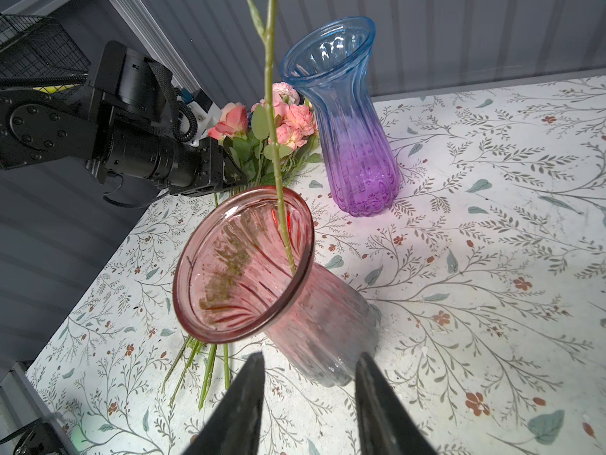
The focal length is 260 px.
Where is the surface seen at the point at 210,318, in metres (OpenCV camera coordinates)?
(-0.055, 0.050, 0.153)

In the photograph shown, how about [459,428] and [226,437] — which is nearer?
[226,437]

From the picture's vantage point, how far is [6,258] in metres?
0.52

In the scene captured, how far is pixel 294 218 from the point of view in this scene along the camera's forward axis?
168 millimetres

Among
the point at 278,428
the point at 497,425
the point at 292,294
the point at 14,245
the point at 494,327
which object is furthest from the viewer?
the point at 14,245

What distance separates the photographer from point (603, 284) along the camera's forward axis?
0.24m

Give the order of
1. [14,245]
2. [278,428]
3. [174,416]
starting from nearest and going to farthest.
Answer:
[278,428], [174,416], [14,245]

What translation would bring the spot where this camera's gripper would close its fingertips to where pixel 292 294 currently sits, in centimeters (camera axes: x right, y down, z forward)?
(-0.6, -1.8, 3.2)

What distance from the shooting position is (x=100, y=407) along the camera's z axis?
0.41m

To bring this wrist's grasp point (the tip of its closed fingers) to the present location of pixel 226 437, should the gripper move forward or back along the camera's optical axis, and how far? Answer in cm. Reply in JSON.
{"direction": "back", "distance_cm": 3.5}

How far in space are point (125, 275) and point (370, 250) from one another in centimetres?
51.7

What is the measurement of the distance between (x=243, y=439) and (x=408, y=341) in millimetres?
263

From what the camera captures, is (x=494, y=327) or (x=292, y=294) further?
(x=494, y=327)

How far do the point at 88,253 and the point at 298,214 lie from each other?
70.3cm

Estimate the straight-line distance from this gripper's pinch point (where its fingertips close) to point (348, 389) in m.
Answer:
0.23

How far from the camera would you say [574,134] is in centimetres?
32.9

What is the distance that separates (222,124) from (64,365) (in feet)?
1.69

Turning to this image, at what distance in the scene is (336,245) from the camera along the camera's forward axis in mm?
390

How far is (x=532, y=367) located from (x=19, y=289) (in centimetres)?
85.8

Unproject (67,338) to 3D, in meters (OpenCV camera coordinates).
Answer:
(-0.472, 0.207, 0.527)

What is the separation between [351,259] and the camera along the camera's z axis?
367 mm

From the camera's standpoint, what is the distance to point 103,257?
66.0cm

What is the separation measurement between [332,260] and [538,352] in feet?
0.78

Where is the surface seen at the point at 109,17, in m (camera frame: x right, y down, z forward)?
(-0.457, -0.465, 0.602)

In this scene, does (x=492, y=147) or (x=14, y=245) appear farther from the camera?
(x=14, y=245)

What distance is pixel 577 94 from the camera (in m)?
0.36

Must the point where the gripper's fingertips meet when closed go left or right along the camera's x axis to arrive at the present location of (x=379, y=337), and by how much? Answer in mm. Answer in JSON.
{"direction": "right", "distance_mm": 89}
